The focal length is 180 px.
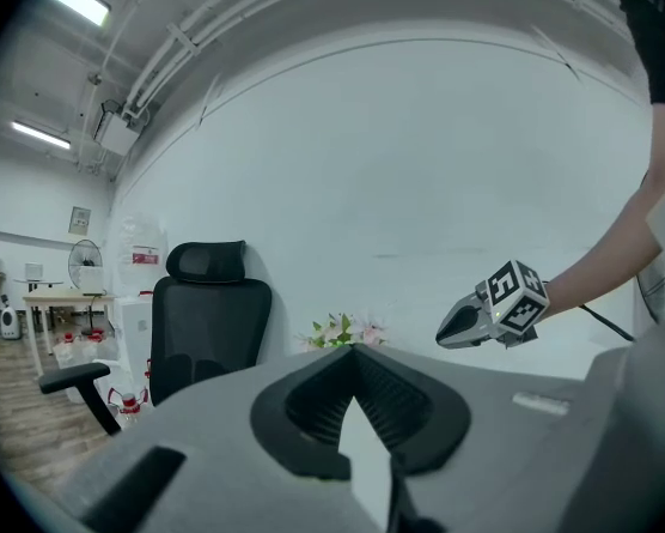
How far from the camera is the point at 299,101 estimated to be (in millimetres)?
636

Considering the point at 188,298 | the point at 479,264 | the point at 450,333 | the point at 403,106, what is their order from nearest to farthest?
the point at 450,333 → the point at 479,264 → the point at 403,106 → the point at 188,298

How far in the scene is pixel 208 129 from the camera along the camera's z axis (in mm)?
886

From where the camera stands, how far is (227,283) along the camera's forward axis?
587 millimetres

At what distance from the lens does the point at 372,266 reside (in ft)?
1.646

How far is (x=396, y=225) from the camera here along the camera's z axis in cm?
48.3

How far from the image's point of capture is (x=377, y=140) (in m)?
0.511

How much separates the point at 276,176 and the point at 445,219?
60.8 centimetres

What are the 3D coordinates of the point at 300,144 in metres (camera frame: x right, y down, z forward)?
(-0.128, -0.472, 0.613)

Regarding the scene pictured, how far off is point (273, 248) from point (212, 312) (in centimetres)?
30.7

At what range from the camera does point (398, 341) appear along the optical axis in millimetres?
464

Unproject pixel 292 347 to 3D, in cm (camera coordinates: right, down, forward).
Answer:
(-13.5, 27.3, 57.4)

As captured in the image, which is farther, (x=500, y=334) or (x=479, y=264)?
(x=479, y=264)

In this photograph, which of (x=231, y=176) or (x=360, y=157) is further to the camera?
(x=231, y=176)

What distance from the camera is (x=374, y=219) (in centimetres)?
50.5

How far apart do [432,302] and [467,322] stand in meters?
0.166

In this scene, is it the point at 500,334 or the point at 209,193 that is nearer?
the point at 500,334

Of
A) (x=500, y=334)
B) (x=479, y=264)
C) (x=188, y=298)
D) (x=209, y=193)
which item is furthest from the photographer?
(x=209, y=193)

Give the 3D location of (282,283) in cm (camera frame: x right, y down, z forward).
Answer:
(-16.8, 5.7, 60.0)

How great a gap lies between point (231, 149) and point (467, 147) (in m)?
1.032

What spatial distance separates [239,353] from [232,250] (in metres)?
0.347

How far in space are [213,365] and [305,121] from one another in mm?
967

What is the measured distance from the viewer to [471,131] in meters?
0.401
